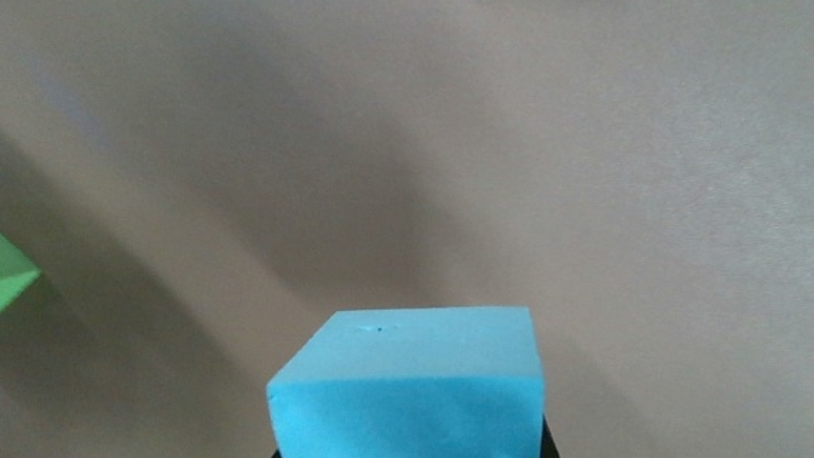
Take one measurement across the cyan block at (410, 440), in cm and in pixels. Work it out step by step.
Real size ≈ 5.8 cm
Endpoints: (277, 440), (539, 440)
Size in pixels = 539 - 277 = 262 px
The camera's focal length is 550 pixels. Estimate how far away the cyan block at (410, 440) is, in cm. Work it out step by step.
Distance = focal length × real size / size in pixels = 550 × 5.8 / 262 = 12.2 cm
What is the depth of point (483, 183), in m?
0.253
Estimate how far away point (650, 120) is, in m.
0.236
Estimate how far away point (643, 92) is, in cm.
23.4
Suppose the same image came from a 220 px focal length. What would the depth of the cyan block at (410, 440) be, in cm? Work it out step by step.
Distance = focal length × real size / size in pixels = 220 × 5.8 / 262 = 4.9 cm
